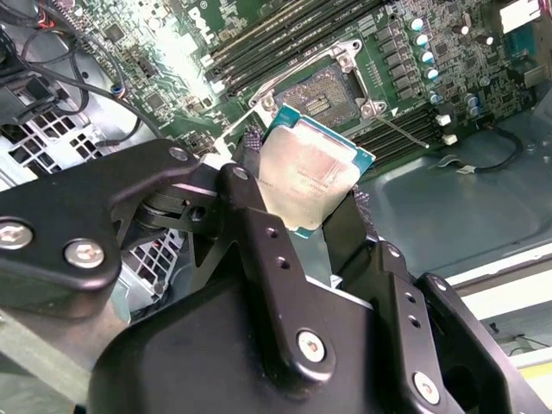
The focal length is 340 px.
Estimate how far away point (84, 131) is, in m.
0.325
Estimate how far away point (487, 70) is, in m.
0.273
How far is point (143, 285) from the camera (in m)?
0.313
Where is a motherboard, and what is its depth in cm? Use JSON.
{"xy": [382, 71], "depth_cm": 27.7}
